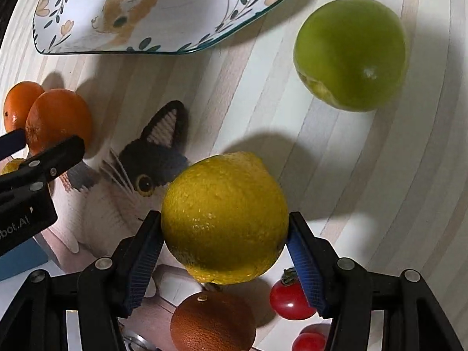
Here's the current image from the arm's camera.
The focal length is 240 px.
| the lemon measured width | 0.055 metres |
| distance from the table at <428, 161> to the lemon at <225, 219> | 0.125 metres |
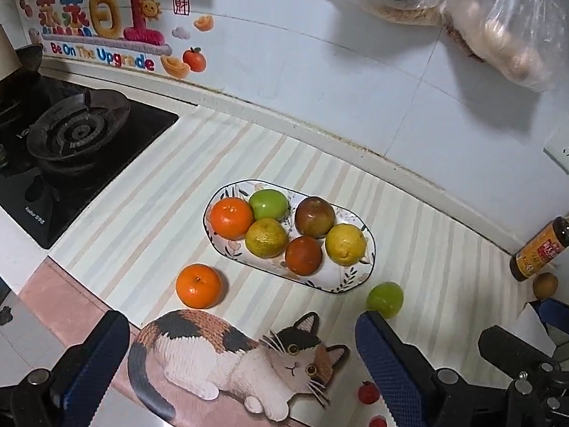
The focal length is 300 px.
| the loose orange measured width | 0.068 metres |
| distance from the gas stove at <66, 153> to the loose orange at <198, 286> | 0.406 metres |
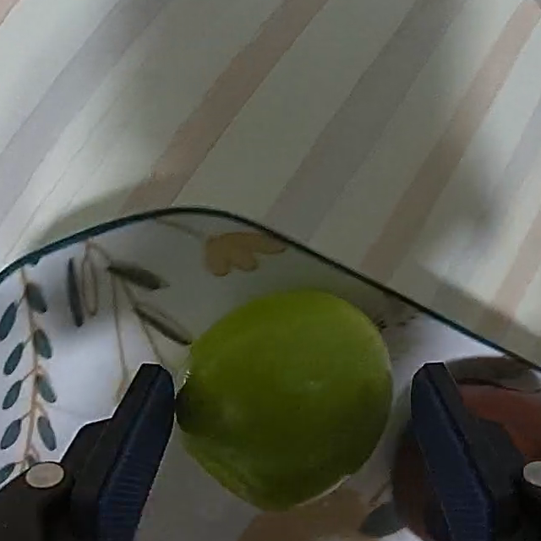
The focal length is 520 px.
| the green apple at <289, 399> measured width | 0.059 metres |
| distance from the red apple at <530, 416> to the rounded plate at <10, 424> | 0.169 metres |
